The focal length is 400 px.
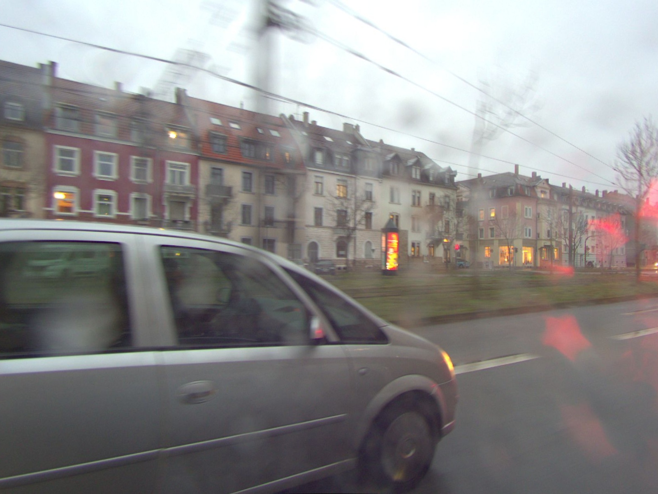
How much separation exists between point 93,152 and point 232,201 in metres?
12.5

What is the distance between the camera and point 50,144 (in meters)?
32.5

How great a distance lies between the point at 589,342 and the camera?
679 centimetres

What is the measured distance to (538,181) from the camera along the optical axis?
244 feet

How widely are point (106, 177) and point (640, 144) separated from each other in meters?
37.1

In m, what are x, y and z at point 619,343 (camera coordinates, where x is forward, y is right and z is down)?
(6.66, 4.82, 1.54)

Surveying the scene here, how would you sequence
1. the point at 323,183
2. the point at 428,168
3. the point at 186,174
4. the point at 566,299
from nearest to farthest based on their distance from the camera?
1. the point at 566,299
2. the point at 186,174
3. the point at 323,183
4. the point at 428,168

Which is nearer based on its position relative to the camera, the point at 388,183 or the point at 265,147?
the point at 265,147

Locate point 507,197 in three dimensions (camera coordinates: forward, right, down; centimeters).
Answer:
(7219, 3197, -849)

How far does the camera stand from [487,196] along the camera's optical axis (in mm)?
75203

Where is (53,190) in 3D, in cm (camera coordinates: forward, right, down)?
(3256, -2196, -431)

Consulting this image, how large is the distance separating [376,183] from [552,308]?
1645 inches

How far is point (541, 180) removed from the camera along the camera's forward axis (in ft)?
245

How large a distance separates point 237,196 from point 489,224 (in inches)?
2039

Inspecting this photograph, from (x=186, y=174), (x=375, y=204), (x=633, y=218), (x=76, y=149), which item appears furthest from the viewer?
(x=375, y=204)

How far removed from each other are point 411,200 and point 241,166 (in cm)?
2480

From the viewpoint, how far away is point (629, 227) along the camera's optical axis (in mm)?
19105

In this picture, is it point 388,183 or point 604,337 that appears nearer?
point 604,337

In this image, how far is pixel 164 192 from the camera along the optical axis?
37.0 meters

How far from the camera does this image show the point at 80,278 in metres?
1.79

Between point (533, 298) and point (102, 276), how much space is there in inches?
483

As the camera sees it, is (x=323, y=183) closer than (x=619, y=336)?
No

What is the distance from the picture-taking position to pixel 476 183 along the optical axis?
1200 cm
